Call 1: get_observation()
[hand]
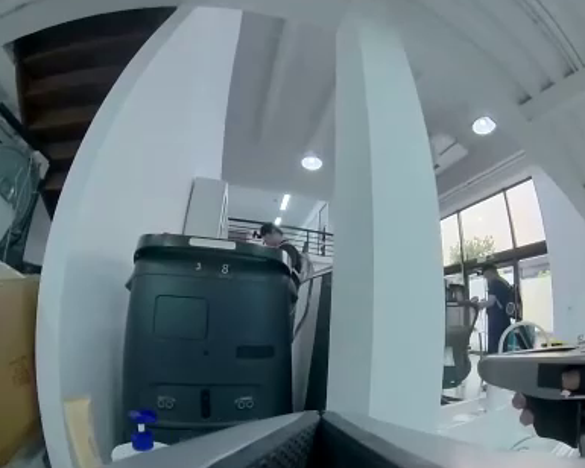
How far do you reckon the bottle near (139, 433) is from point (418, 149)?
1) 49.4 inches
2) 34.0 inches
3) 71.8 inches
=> 2) 34.0 inches
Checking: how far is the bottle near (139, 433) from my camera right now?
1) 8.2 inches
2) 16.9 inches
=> 1) 8.2 inches
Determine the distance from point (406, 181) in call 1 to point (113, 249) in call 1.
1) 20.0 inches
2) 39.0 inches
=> 2) 39.0 inches
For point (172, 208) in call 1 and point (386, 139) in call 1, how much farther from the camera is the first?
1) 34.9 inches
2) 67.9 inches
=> 1) 34.9 inches
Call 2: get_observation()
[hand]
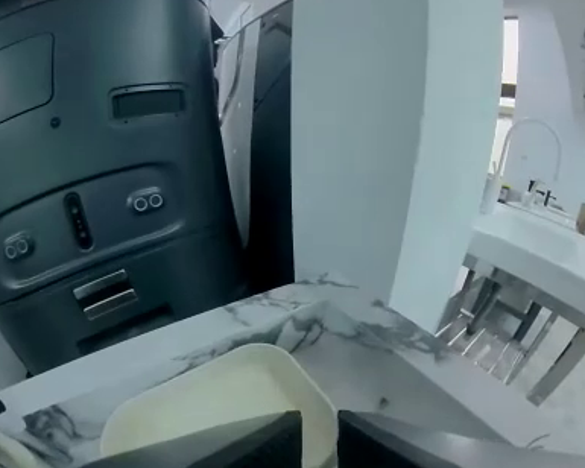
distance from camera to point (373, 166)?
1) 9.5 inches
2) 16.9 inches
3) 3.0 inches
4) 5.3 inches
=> 1) 9.5 inches
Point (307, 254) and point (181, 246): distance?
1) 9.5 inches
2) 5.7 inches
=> 1) 9.5 inches
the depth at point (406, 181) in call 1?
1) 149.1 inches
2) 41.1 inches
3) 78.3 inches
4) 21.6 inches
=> 4) 21.6 inches
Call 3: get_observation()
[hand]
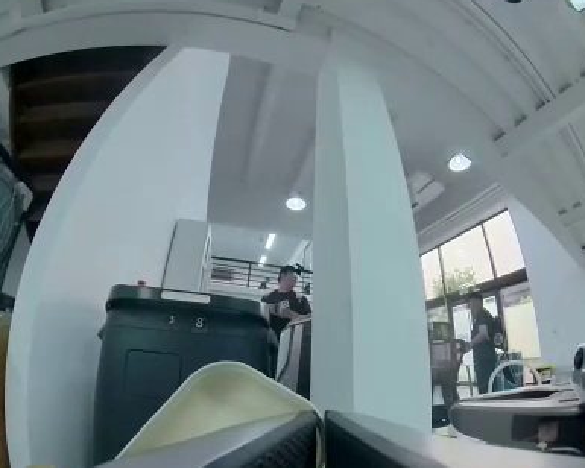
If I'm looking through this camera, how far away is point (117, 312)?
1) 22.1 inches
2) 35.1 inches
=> 1) 22.1 inches
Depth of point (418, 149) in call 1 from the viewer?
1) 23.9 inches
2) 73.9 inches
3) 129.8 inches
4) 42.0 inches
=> 1) 23.9 inches
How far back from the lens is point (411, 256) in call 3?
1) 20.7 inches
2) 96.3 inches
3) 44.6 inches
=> 1) 20.7 inches
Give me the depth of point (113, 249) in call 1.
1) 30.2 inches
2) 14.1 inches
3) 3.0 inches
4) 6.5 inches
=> 1) 30.2 inches
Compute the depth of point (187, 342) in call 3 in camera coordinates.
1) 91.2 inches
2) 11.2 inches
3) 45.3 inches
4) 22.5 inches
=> 4) 22.5 inches
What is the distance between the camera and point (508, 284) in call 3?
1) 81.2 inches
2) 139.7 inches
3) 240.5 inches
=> 2) 139.7 inches
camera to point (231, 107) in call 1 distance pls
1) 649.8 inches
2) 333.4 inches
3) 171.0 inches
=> 3) 171.0 inches
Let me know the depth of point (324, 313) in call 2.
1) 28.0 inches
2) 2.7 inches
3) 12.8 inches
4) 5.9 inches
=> 4) 5.9 inches
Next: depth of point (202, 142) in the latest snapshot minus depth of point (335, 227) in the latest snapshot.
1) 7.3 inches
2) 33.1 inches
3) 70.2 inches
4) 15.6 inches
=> 3) 70.2 inches
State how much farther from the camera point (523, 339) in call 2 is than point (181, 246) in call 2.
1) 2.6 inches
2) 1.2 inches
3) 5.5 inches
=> 3) 5.5 inches
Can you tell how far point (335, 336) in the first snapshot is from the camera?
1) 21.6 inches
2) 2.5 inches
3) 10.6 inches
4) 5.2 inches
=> 1) 21.6 inches
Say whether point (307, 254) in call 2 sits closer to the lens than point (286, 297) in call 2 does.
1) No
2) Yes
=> 1) No
